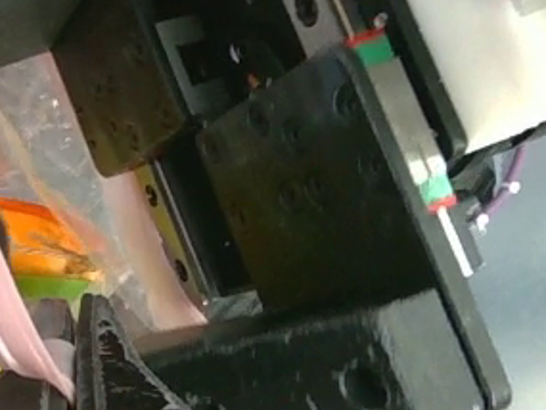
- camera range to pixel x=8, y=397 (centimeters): 9.3
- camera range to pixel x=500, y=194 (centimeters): 63.7
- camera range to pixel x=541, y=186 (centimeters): 68.3
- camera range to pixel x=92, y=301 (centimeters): 13.9
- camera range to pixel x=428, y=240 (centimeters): 13.0
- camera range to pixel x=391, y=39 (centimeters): 13.6
